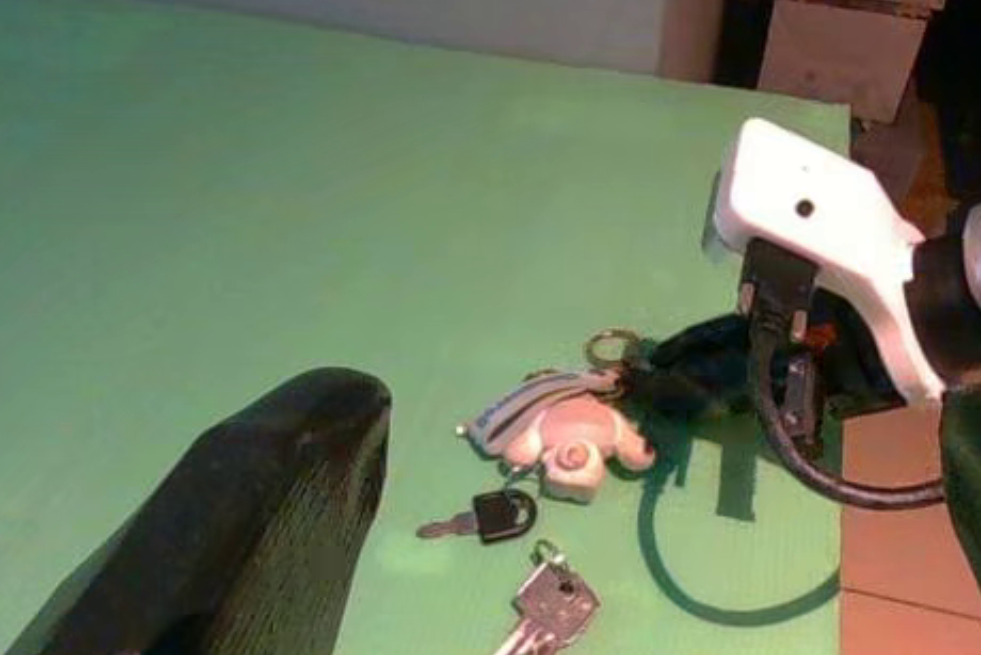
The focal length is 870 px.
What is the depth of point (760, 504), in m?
0.314
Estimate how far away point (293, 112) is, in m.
0.470
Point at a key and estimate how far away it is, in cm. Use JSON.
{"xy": [502, 513], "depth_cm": 30.0}
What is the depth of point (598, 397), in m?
0.339
